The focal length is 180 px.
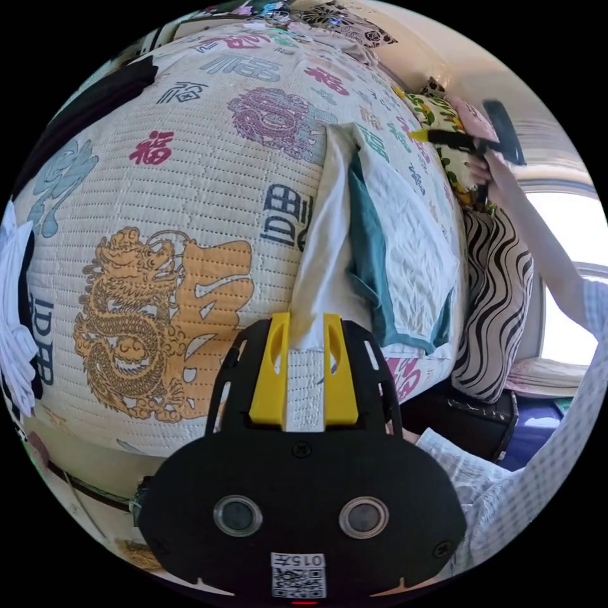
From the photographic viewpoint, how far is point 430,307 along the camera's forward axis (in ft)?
1.080

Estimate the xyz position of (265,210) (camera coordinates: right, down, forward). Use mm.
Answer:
(-38, -92, 148)

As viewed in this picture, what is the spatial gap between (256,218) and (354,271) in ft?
0.410

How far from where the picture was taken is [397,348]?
0.874 feet

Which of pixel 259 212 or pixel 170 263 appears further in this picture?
pixel 259 212

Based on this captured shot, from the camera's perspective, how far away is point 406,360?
290 millimetres

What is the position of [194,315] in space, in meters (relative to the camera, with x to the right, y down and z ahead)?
(-0.090, 0.004, 0.127)

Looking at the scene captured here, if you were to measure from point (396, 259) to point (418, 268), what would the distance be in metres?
0.082

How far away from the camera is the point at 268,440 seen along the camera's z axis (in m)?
0.048

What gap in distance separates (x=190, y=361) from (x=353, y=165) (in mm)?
297

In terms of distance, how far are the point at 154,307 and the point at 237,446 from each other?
4.95 inches

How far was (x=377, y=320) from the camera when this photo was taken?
222 mm

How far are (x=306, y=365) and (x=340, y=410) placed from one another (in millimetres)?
121

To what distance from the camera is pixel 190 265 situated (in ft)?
0.404

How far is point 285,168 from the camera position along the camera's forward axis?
151 millimetres

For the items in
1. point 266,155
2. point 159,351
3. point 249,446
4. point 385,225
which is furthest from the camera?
point 385,225

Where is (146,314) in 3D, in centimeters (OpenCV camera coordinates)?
(-12.5, 0.3, 10.6)

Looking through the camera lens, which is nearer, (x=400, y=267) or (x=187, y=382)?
(x=187, y=382)

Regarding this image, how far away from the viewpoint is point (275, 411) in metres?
0.062

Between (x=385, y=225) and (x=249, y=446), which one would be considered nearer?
(x=249, y=446)

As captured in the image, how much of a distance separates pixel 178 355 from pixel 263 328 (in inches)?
3.24

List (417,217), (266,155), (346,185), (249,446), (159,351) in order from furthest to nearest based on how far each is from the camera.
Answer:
(417,217)
(346,185)
(266,155)
(159,351)
(249,446)

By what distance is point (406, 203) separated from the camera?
0.849 feet
